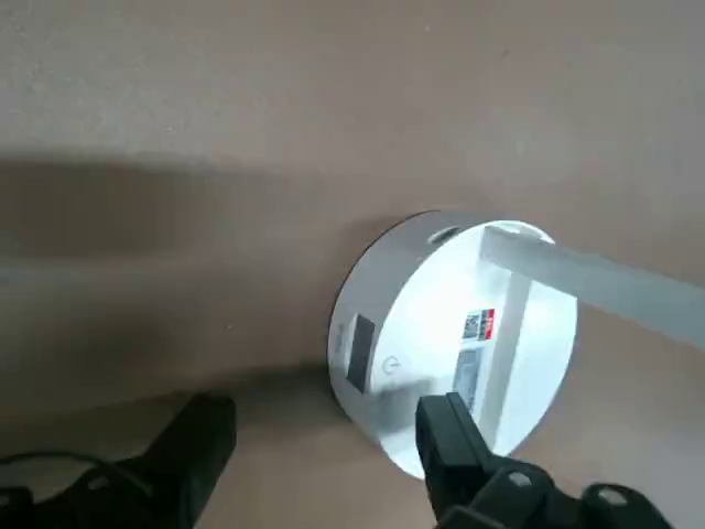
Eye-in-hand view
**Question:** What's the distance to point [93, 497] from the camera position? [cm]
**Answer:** 8.5 centimeters

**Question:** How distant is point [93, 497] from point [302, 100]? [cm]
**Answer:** 13.4 centimeters

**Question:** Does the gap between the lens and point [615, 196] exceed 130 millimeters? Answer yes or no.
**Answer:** yes

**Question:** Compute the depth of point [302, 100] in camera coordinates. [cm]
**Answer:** 15.6 centimeters

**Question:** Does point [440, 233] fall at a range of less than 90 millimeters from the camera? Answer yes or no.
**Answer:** no

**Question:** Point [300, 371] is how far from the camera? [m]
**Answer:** 0.180 meters

